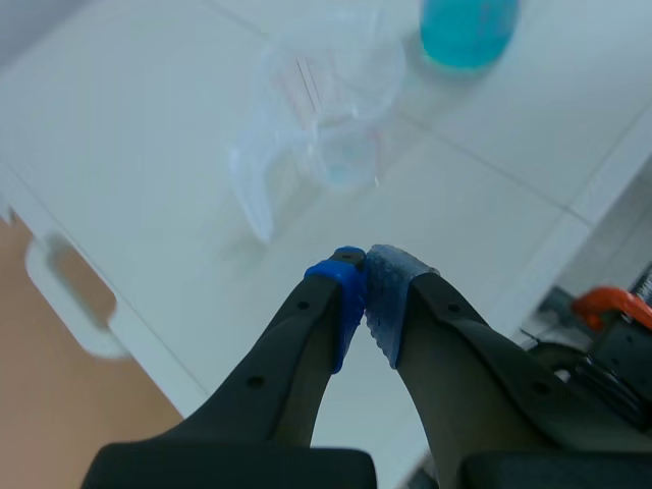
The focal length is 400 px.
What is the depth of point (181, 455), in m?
0.05
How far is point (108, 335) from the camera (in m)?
0.30
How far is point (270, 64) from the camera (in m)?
0.38
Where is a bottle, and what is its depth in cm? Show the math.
Location: (465, 33)
Opposite edges: (421, 34), (511, 34)
Apparent span = 511 - 421 = 90 px
Physical span ≈ 6.8 cm
Distance from the camera = focal length × physical span / apparent span = 400 × 6.8 / 90 = 30.2 cm
